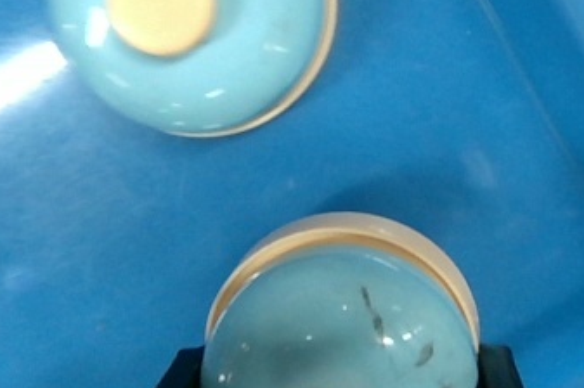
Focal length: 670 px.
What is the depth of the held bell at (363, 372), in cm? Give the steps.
Actual size ≈ 5.5 cm
Edges: (203, 372), (477, 372)
Size in the image = 477 - 203 = 274 px
Depth = focal length · actual size / size in the image = 670 · 5.5 / 274 = 13.4 cm
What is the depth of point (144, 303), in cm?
18.2
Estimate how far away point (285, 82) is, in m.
0.14
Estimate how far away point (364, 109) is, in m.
0.17
